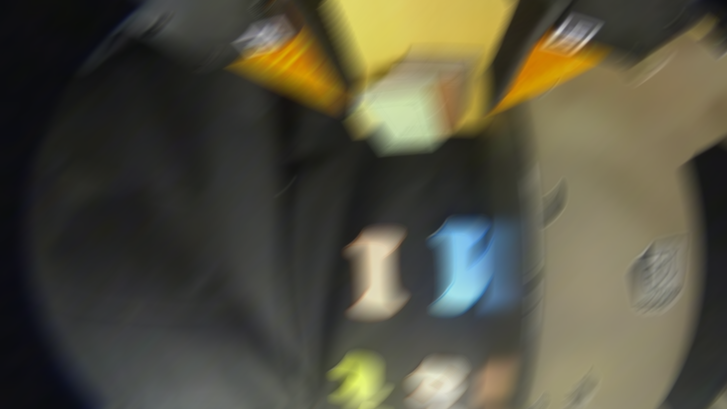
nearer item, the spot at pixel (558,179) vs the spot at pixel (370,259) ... the spot at pixel (558,179)
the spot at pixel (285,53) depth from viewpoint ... 4in
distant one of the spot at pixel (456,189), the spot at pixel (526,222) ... the spot at pixel (456,189)
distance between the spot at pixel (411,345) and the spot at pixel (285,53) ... 35in
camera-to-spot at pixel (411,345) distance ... 29in
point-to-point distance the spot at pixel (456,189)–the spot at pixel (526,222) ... 19in
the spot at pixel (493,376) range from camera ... 14in
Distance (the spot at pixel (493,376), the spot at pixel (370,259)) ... 21in
